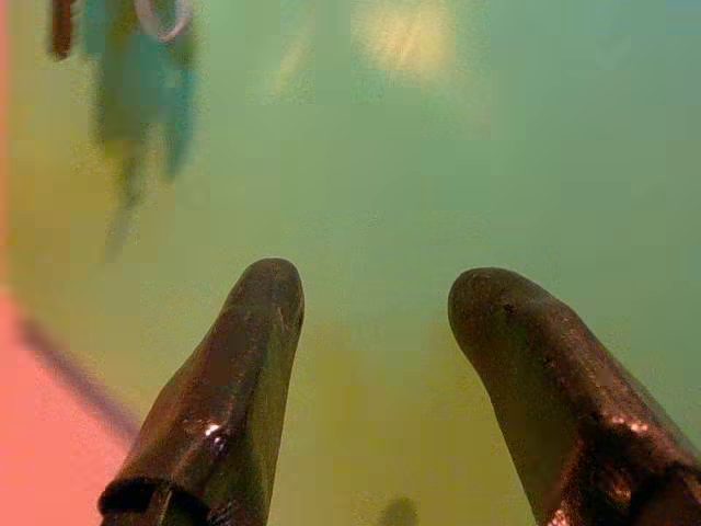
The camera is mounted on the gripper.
Taking 0.1 m as the threshold, is pixel column 226, row 178 beyond it from the camera?
Yes
For this image, is pixel column 283, row 145 less than 0.4 m away from the camera?
Yes
Given 0.07 m, is pixel column 288, row 269 nearer the camera than that?
No
